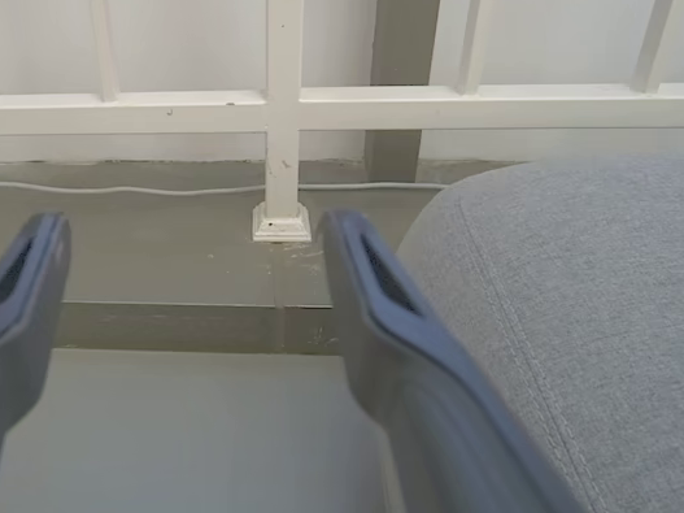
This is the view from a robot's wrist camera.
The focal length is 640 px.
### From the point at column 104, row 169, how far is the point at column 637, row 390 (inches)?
31.9 in

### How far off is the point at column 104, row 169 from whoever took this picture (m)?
0.934 m

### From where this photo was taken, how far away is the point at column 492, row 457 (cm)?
7.4 cm

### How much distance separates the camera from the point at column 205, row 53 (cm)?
91.9 cm

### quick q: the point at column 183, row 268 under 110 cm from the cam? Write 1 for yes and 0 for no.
1

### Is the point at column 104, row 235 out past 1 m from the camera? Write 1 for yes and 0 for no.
0

